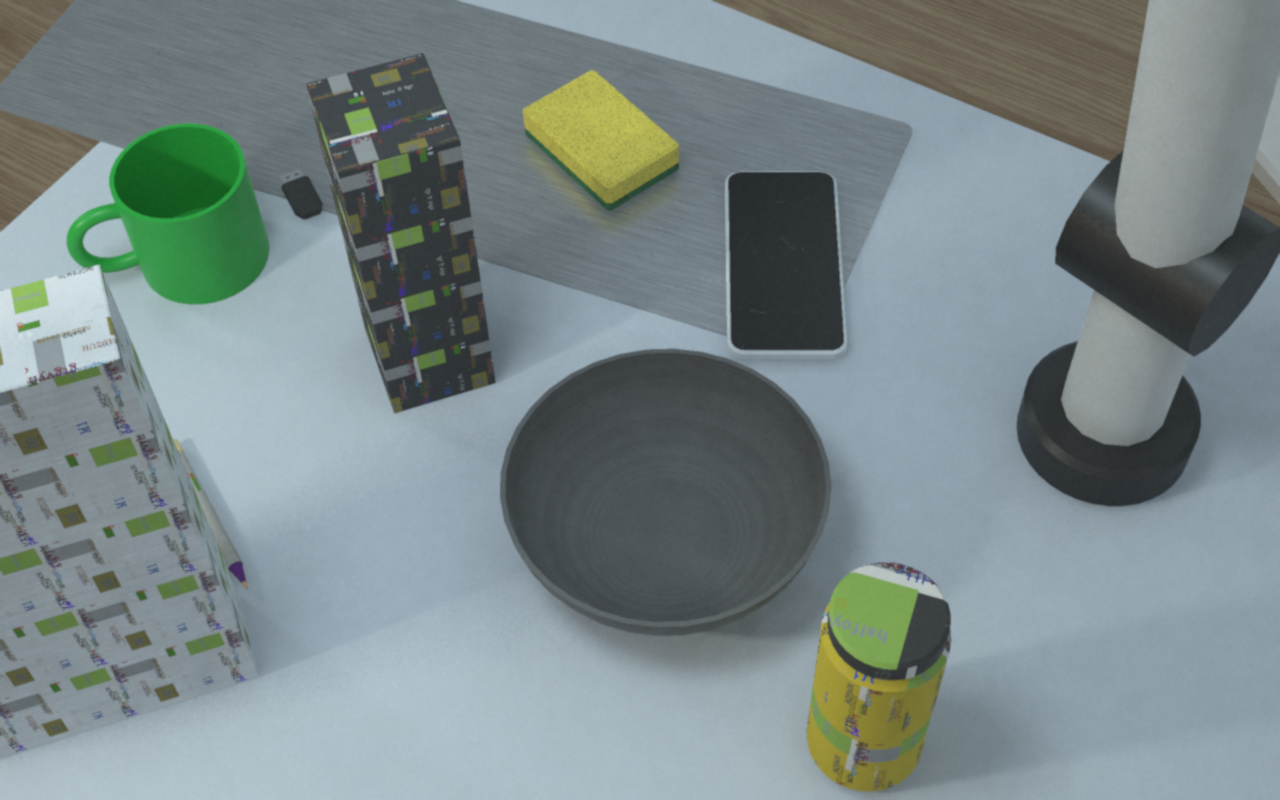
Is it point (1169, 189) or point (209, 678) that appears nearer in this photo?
point (1169, 189)

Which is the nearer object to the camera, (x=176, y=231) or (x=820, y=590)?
(x=820, y=590)

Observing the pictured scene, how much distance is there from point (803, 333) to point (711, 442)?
103 millimetres

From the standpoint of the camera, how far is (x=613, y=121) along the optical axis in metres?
1.145

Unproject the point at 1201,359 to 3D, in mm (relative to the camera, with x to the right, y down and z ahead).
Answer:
(344, -25, 1053)

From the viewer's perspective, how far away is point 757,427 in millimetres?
992

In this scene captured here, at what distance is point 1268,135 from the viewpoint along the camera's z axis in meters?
1.752

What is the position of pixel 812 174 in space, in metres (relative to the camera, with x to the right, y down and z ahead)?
(0.114, -0.149, 1.136)

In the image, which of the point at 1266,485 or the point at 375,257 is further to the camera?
the point at 1266,485

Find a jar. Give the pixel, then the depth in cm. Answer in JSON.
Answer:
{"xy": [877, 675], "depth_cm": 78.7}

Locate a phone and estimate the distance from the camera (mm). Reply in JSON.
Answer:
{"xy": [784, 266], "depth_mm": 1090}

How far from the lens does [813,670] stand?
93.5cm

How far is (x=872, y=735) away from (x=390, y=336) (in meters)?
0.357

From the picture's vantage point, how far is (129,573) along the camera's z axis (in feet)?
2.699

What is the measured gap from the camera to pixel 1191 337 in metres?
0.850

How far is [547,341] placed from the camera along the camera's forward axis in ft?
3.512

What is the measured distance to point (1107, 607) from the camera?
0.954 metres

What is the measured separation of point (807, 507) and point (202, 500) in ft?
1.145

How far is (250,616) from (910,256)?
18.47 inches
